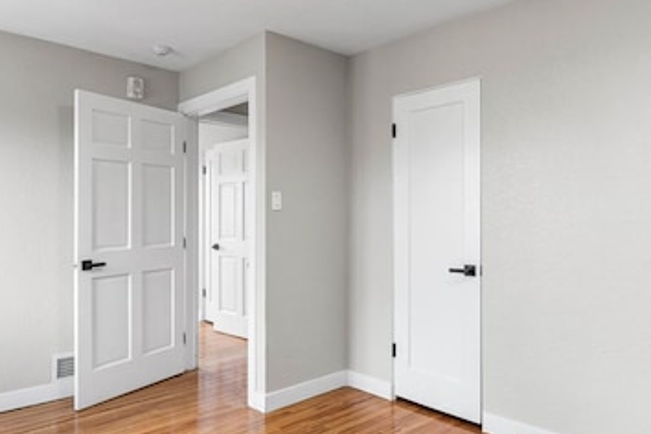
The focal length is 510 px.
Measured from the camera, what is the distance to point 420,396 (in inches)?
132

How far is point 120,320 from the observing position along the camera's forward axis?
338 cm

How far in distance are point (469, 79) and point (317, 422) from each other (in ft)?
7.40

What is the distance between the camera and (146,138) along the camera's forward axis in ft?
11.7

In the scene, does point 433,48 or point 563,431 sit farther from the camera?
point 433,48

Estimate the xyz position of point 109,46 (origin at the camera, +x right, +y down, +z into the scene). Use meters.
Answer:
(-1.52, -1.18, 3.41)

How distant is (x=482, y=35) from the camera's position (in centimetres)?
306

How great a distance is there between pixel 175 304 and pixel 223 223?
1806mm

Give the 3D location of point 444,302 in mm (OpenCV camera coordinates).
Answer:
(726, 537, 3242)

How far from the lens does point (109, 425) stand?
2.90 m

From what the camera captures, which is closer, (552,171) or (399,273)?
(552,171)

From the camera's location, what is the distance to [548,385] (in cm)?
277

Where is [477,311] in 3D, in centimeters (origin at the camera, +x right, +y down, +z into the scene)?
(88, 56, 308)

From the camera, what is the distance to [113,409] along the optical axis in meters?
3.15

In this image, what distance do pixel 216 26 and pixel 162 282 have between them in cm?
186

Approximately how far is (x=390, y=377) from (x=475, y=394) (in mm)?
622

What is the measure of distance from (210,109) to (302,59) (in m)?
0.81

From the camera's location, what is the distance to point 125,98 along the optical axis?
146 inches

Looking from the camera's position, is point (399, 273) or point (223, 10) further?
point (399, 273)

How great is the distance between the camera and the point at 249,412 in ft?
10.4

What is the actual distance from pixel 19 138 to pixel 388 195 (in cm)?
249
